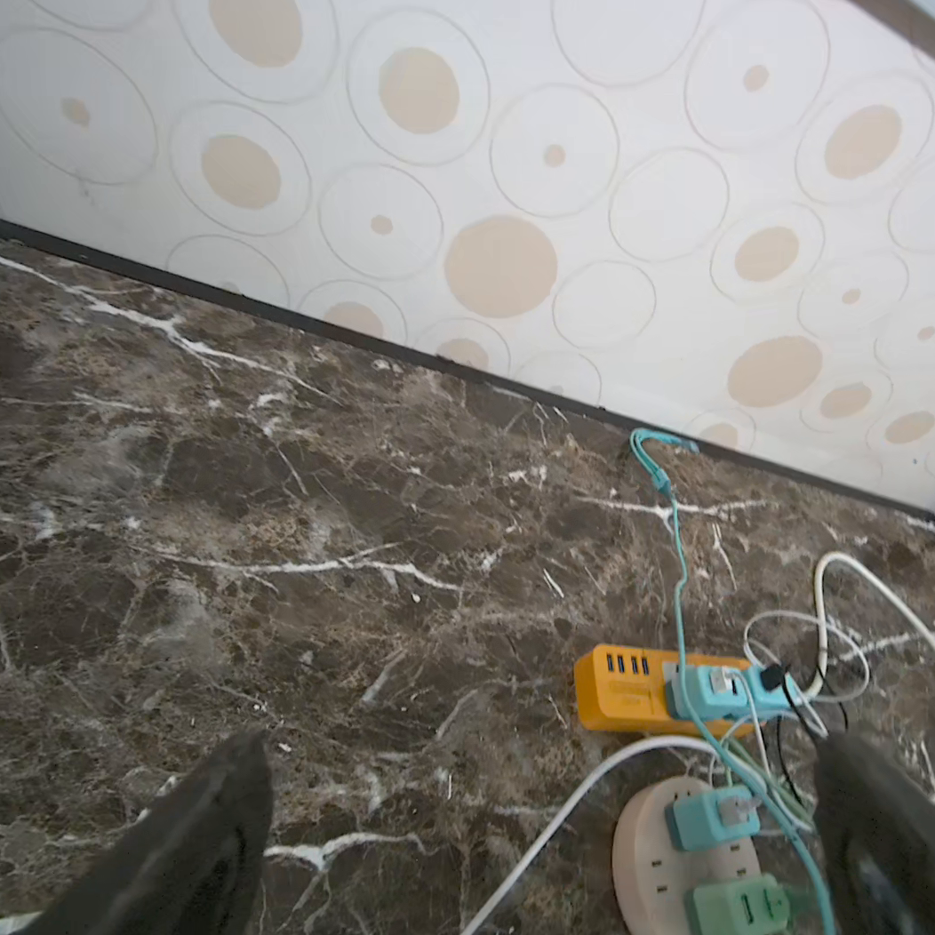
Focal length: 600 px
To avoid the teal square plastic plug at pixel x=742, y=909, the gripper should sidestep left.
To line up with the orange power strip, the gripper should sidestep right.
Along the image's vertical axis, the teal square plastic plug is displaced from the orange power strip in this direction: down.
